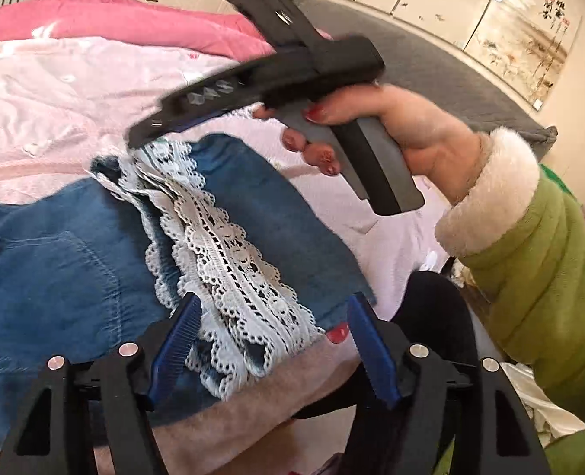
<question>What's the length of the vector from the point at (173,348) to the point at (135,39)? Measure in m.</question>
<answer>0.75 meters</answer>
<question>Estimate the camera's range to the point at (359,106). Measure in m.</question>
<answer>0.15 meters</answer>
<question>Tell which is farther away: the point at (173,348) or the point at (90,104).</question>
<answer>the point at (90,104)</answer>
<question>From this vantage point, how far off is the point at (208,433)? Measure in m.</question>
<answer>0.12 meters</answer>
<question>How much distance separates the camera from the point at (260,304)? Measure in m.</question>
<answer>0.14 meters</answer>
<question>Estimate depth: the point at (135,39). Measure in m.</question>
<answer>0.45 meters</answer>
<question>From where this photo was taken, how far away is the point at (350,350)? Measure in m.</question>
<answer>0.22 meters</answer>
